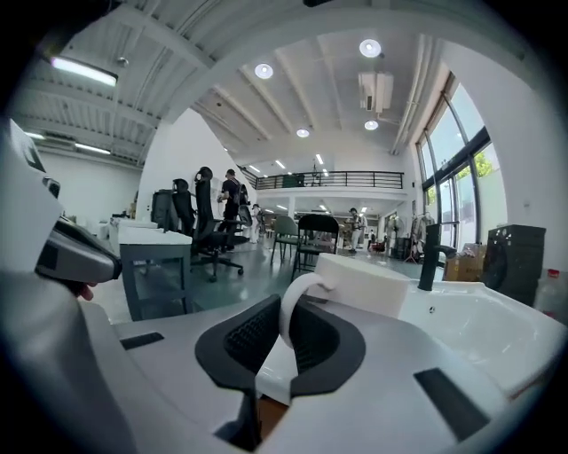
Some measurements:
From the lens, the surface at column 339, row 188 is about 538.9 centimetres away.
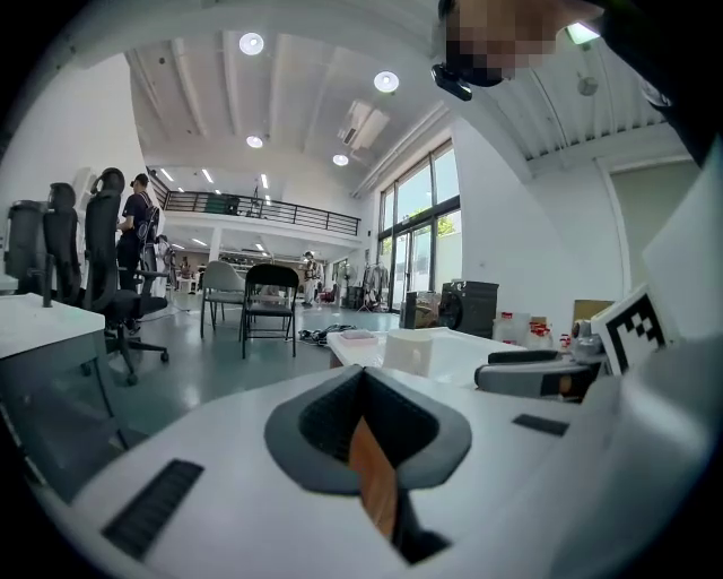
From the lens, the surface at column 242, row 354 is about 116.9 centimetres away.
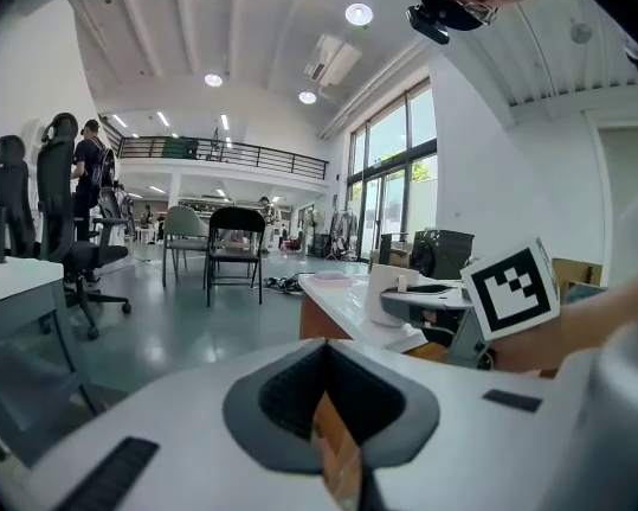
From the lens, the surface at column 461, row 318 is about 14.7 centimetres away.
